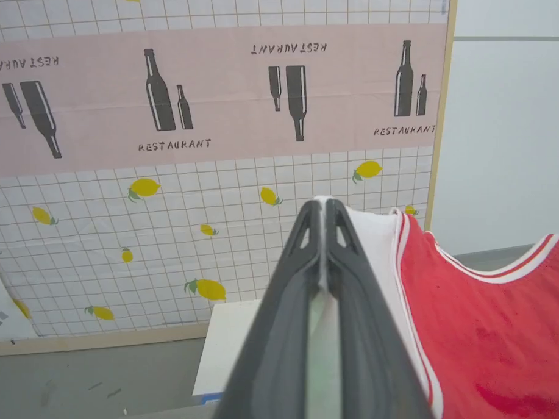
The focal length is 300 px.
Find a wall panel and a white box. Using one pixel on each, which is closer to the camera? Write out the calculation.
Wall panel: at (167, 101), depth: about 68.4 cm
White box: at (228, 340), depth: about 81.9 cm
Comparison: 68.4 < 81.9
Closer to the camera: wall panel
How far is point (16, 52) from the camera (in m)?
0.598
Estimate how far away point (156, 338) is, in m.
0.960
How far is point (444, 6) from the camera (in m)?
0.690
